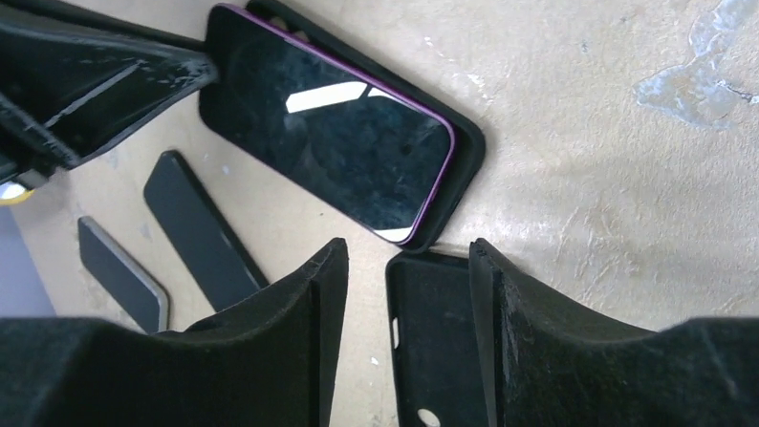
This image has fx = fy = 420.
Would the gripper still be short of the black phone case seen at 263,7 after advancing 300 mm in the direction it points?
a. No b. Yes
a

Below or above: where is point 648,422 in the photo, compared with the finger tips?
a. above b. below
b

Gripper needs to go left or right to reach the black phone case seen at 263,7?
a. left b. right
a

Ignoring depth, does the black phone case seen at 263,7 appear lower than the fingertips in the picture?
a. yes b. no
b

